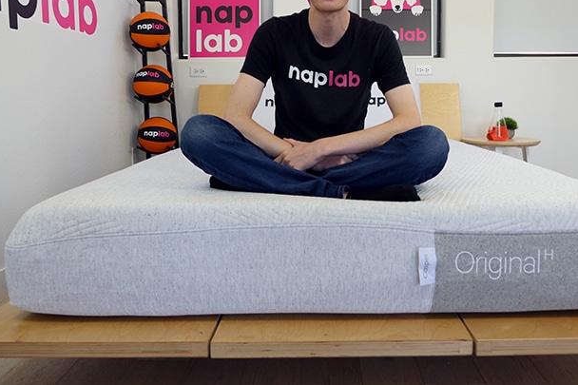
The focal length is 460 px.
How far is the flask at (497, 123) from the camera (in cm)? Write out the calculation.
Opposite edges: (497, 101), (497, 141)
Actual size ~ 24.7 cm
Size in the image = 141 - 101 = 40 px
Depth = focal length * actual size / size in the image = 460 * 24.7 / 40 = 284.1 cm
